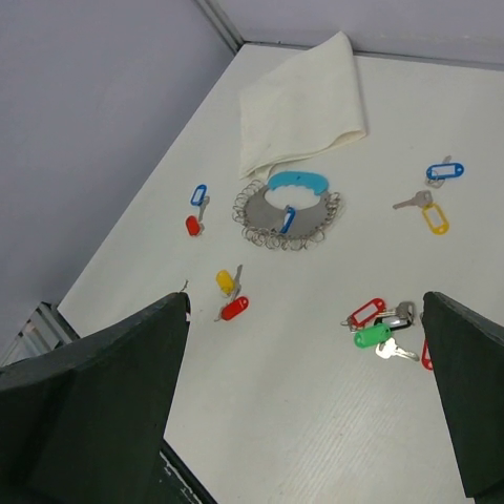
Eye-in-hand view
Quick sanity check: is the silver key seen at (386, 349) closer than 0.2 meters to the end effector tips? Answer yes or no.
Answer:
No
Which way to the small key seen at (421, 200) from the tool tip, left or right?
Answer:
Right, no doubt.
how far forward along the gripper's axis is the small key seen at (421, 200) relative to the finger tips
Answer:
Roughly 0.325 meters ahead of the tips.
